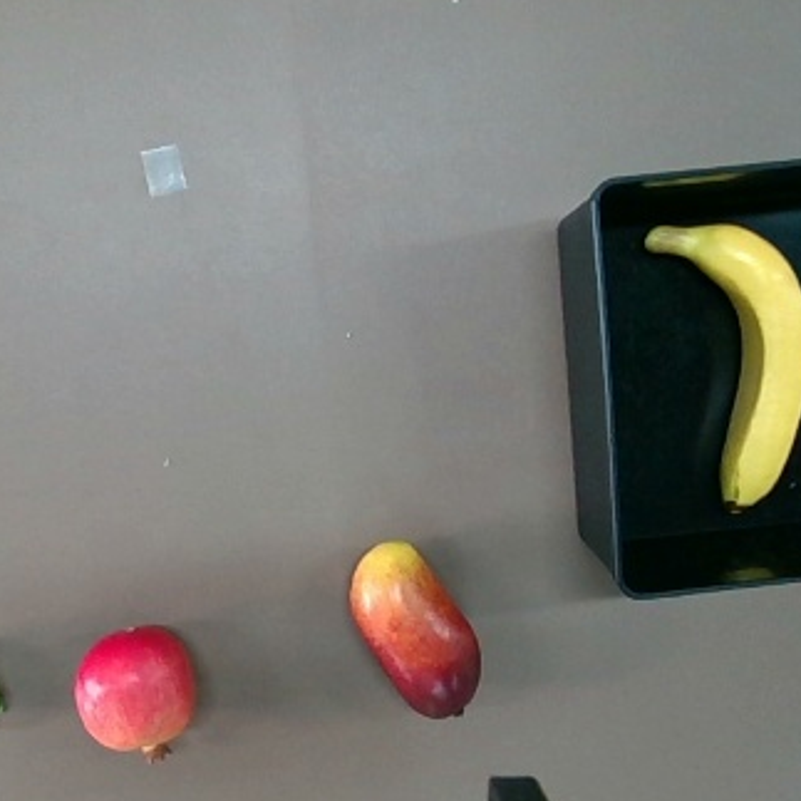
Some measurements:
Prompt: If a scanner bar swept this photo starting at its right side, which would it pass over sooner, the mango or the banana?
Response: the banana

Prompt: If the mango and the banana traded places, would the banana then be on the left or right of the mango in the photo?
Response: left

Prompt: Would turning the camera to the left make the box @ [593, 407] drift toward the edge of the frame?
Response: yes

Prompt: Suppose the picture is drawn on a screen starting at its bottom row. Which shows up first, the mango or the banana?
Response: the mango

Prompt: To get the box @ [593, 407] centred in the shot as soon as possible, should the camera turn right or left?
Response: right

